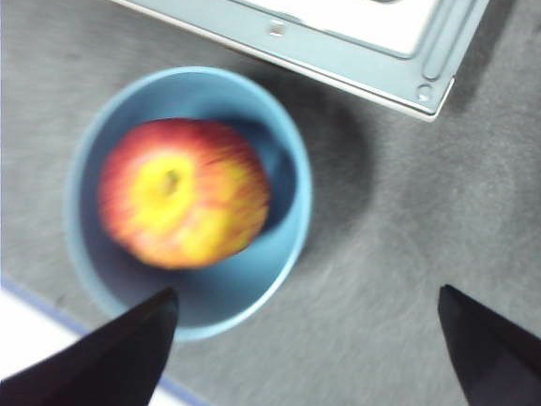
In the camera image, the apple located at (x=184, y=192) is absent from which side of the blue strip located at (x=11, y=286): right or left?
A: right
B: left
B
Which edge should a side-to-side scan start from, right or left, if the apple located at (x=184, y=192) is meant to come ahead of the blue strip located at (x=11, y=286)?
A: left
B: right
B
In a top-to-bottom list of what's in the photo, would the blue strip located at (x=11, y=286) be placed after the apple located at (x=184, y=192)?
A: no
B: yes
B
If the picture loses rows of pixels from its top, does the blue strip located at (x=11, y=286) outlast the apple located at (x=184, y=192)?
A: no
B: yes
B
